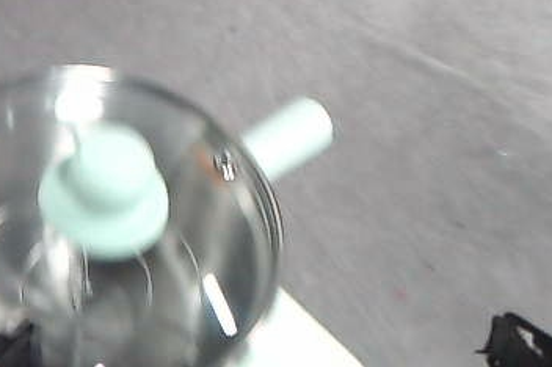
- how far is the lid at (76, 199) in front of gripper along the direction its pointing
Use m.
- about 0.140 m
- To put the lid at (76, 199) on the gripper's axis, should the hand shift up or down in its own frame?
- down
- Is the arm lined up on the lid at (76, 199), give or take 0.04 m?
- no
